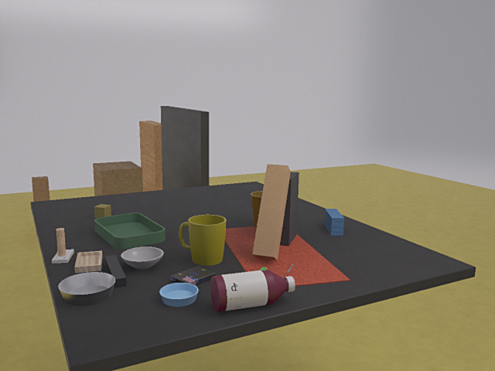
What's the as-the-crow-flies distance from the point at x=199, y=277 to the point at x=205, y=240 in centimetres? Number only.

10.4

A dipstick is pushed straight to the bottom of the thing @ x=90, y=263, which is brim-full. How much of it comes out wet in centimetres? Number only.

0.8

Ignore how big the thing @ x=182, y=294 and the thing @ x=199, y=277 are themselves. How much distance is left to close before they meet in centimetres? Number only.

1.0

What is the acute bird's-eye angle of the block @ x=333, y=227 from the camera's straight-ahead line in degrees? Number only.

2

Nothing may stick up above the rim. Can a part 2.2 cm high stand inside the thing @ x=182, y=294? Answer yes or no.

no

